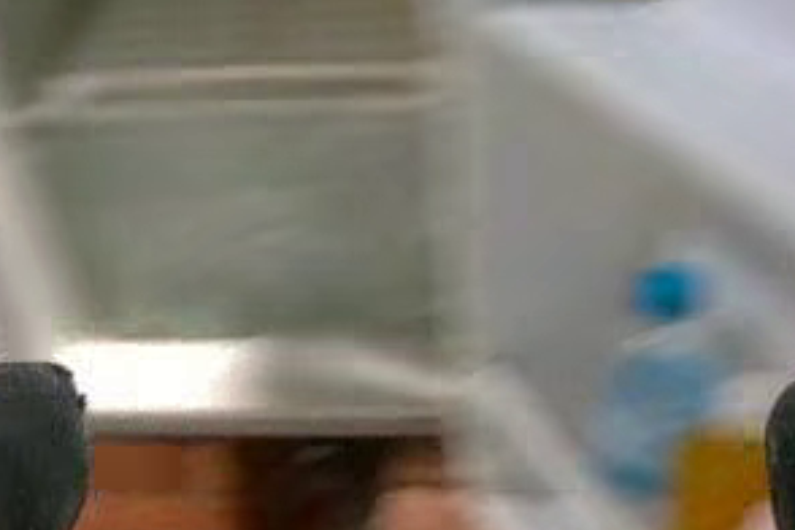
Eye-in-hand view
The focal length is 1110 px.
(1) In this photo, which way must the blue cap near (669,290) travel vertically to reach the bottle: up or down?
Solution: down
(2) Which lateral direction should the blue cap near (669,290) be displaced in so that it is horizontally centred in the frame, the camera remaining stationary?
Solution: left
